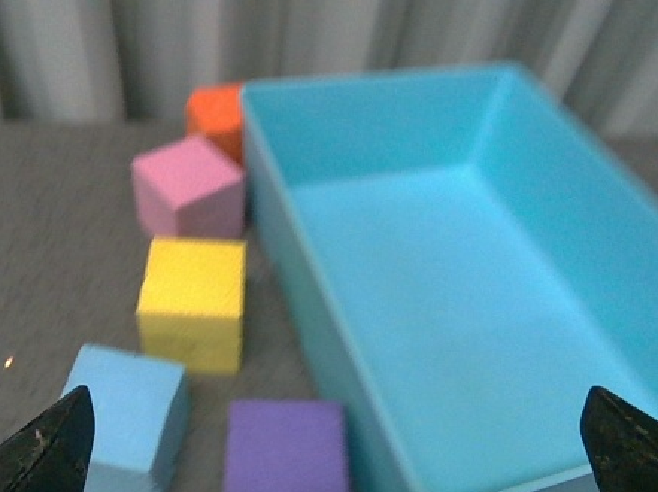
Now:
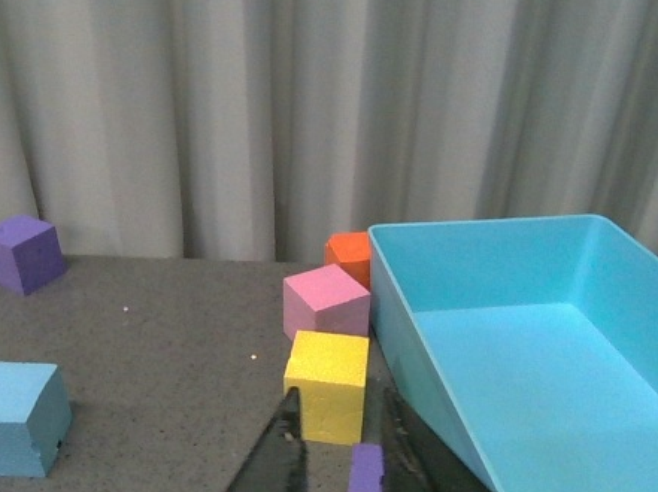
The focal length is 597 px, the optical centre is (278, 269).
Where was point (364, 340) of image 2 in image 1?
[238, 248]
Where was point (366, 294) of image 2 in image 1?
[238, 179]
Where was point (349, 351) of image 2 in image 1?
[220, 267]
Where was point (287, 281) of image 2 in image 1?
[137, 164]
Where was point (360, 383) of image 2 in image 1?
[235, 312]
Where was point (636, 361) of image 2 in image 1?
[536, 237]
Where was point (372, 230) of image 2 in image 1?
[243, 94]
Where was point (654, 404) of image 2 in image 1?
[552, 288]
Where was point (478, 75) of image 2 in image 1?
out of view
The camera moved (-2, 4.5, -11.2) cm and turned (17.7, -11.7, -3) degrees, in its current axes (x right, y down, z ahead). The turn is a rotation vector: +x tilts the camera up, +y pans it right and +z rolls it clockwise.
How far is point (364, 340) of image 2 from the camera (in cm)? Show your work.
Match in image 1: (238, 248)
Lens distortion: small
Without the rotation = (238, 248) rotated by (-17.7, 11.7, 3) degrees = (358, 439)
Shift in y = 439 − 340 = 99 px
Pixels from centre = 439 − 269 = 170 px
Depth = (focal length × move down − pixels from centre × move ahead) ÷ shift = (597 × 4.5 − 170 × (-11.2)) ÷ 99 = (2686.5 − (-1904)) ÷ 99 = 4590.5 ÷ 99 = 46.4 cm
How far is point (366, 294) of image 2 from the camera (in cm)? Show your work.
Match in image 1: (238, 179)
Lens distortion: small
Without the rotation = (238, 179) rotated by (-17.7, 11.7, 3) degrees = (361, 367)
Shift in y = 367 − 294 = 73 px
Pixels from centre = 367 − 269 = 98 px
Depth = (focal length × move down − pixels from centre × move ahead) ÷ shift = (597 × 4.5 − 98 × (-11.2)) ÷ 73 = (2686.5 − (-1097.6)) ÷ 73 = 3784.1 ÷ 73 = 51.8 cm
